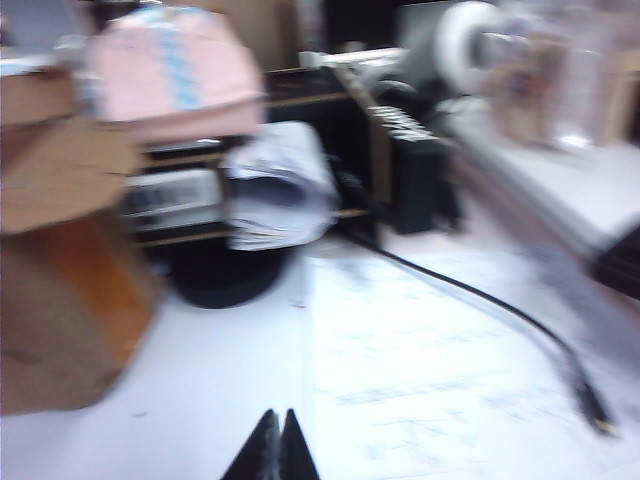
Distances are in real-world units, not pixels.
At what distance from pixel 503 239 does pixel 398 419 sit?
0.216 meters

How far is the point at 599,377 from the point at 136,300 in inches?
11.80

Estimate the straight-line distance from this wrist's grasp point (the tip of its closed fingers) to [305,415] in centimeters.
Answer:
18.1

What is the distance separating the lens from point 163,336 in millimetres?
330

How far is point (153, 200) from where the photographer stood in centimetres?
35.3

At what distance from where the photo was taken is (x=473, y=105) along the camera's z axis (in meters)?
0.524

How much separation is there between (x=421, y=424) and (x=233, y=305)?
0.546ft

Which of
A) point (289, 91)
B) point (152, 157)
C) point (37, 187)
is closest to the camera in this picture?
point (37, 187)

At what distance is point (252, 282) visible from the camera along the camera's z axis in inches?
13.75

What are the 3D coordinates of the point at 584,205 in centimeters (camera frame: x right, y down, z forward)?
(19.1, -2.4, 33.8)

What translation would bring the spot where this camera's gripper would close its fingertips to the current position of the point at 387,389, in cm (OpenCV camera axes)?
(4.6, 5.4, 18.0)

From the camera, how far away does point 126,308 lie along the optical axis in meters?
0.301

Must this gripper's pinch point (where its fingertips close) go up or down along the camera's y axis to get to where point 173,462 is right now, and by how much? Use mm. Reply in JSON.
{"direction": "down", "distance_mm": 83}

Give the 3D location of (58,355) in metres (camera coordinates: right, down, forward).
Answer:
(-0.146, 0.064, 0.250)

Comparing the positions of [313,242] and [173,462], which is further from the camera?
[313,242]

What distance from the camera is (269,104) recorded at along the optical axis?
0.424 metres

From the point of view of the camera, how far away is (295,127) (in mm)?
409

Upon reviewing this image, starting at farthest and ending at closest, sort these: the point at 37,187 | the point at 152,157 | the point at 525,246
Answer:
the point at 525,246 > the point at 152,157 > the point at 37,187

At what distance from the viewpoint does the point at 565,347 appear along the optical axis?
0.964 feet

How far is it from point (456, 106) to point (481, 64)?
7.1 centimetres

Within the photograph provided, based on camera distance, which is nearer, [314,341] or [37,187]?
[37,187]

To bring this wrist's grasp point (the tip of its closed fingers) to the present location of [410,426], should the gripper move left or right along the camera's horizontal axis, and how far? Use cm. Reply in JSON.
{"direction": "right", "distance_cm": 5.6}

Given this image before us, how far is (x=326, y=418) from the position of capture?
262 millimetres

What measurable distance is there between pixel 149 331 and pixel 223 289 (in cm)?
6.1

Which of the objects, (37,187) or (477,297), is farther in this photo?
(477,297)

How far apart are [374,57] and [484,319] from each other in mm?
604

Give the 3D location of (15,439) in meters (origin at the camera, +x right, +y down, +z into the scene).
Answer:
(-0.181, 0.117, 0.264)
